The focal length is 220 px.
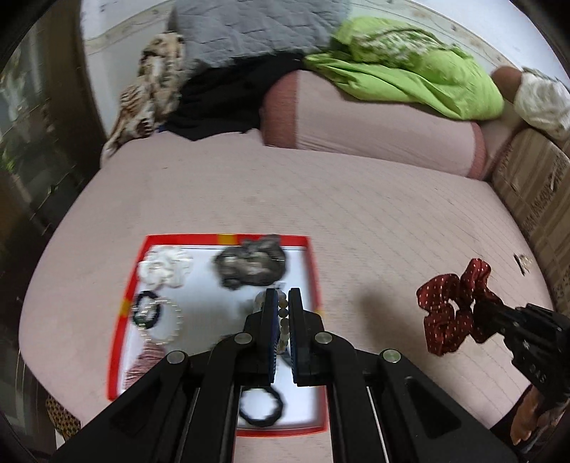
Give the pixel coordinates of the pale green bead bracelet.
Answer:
[283, 321]

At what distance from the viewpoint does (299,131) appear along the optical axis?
0.560m

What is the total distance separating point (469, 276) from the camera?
0.140 m

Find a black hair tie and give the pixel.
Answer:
[262,408]

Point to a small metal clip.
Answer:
(522, 262)

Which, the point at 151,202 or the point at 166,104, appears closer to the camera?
the point at 151,202

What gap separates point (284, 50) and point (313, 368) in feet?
2.483

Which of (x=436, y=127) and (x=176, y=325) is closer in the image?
(x=176, y=325)

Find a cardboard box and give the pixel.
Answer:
(534, 199)

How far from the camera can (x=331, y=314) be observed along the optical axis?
278mm

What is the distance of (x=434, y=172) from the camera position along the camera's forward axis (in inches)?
21.53

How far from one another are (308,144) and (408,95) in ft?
1.122

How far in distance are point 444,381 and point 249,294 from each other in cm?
31.4

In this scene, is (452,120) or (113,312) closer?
(113,312)

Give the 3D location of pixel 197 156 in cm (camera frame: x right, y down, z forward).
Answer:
(-22.1, -21.0, 51.0)

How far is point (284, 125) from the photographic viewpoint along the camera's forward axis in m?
0.552

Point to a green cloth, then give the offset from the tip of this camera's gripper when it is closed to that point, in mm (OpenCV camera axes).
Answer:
(410, 78), offset (365, -493, 295)

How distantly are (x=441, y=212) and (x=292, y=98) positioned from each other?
0.486 m

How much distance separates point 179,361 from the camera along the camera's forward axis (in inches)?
2.51

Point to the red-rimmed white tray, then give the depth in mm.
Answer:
(314, 271), 293 mm

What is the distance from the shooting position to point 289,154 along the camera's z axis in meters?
0.547

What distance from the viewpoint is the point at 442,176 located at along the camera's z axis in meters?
0.534

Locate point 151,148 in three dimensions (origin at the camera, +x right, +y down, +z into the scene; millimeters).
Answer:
(-407, -277, 547)
